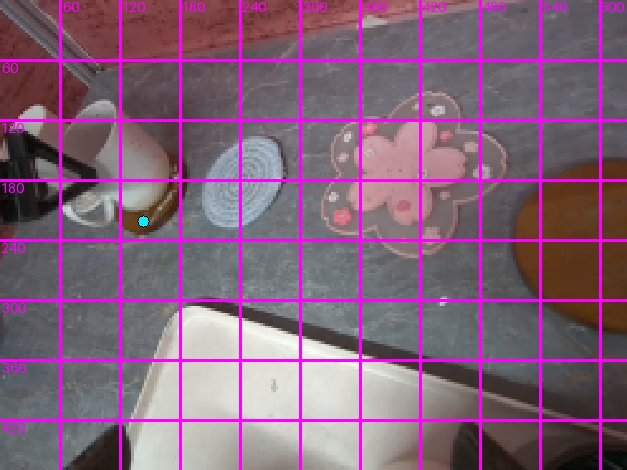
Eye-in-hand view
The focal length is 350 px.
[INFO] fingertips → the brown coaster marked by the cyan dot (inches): 15.4
